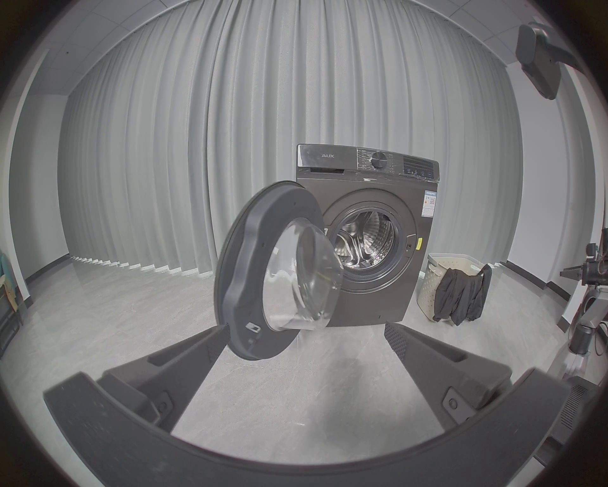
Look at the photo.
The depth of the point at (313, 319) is 31.7 cm.
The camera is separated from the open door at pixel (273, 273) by 30.9 cm.
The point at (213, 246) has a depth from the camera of 115.4 cm.
